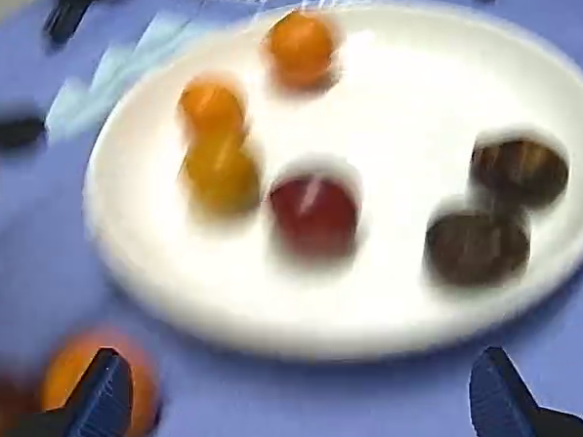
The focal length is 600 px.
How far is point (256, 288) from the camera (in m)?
0.251
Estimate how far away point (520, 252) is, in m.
0.217
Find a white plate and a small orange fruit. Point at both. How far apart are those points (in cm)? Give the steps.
White plate: at (427, 77), depth ≈ 34.5 cm
Small orange fruit: at (302, 42), depth ≈ 33.0 cm
Gap in the image plane ≈ 7.5 cm
Depth gap = 34.5 - 33.0 = 1.5 cm
Straight-line distance = sqrt(gap in the image plane^2 + depth gap^2) = sqrt(7.5^2 + 1.5^2) = 7.6 cm
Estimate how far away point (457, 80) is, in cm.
33.7
